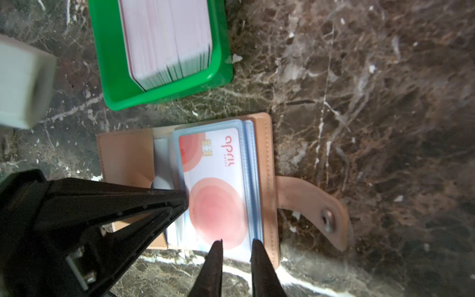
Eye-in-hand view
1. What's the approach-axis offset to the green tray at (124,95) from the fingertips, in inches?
2.5 in
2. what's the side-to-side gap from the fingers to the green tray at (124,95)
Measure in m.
0.083 m left
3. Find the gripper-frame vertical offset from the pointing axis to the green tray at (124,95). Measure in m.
0.068 m up
